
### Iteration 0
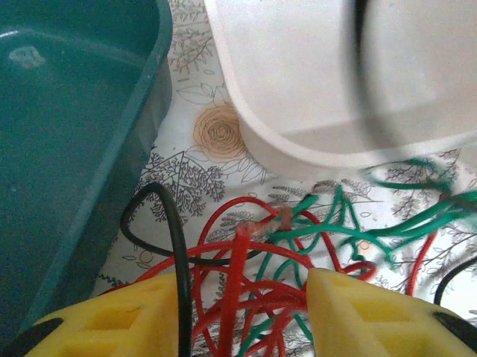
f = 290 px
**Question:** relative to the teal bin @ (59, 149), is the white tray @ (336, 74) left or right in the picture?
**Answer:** Right

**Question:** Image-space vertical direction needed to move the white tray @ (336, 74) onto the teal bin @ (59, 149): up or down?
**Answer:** Down

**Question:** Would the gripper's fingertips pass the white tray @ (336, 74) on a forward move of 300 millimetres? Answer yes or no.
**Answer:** Yes


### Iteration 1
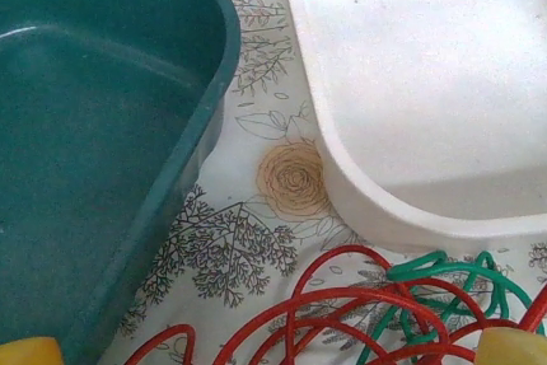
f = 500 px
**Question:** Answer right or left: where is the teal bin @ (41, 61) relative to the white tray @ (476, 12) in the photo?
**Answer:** Left

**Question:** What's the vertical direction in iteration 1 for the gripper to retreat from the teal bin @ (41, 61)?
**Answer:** Down

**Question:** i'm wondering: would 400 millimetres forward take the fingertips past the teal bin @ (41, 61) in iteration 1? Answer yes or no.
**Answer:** Yes

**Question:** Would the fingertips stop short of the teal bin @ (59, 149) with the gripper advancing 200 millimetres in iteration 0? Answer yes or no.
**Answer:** No

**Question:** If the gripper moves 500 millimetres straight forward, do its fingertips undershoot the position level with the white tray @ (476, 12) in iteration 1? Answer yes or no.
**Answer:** No

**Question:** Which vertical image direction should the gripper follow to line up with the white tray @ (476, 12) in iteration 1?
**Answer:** Up

